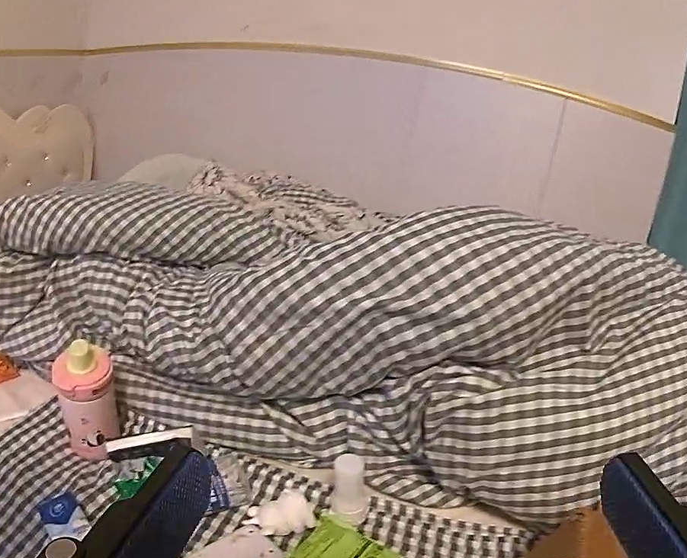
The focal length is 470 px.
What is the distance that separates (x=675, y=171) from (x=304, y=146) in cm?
111.2

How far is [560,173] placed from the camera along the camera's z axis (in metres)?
1.18

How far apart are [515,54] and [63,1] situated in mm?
1627

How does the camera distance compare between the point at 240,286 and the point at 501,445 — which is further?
the point at 240,286

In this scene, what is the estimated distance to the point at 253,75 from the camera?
4.508 feet

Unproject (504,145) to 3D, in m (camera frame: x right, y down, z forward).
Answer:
(0.433, -0.376, 1.210)

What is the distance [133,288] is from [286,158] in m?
0.87

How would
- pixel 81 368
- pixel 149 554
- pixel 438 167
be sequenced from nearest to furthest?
pixel 149 554, pixel 81 368, pixel 438 167

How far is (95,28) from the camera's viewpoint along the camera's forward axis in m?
1.51

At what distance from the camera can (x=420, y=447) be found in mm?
543

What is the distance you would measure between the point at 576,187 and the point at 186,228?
1023 mm

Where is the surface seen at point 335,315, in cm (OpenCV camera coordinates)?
(-0.8, 3.9, 50.3)

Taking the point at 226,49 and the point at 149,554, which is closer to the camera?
the point at 149,554

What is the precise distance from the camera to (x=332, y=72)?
1299 mm

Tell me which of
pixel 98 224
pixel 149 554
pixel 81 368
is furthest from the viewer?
pixel 98 224

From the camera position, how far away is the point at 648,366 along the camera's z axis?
1.539ft

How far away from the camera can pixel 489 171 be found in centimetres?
124.6

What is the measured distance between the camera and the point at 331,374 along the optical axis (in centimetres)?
54.0

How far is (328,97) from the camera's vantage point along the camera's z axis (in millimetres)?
1325

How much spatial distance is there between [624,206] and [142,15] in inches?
68.62

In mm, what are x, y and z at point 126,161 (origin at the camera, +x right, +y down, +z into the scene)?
(-829, -450, 1613)

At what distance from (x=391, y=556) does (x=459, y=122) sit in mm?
1114

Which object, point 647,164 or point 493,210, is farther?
point 647,164
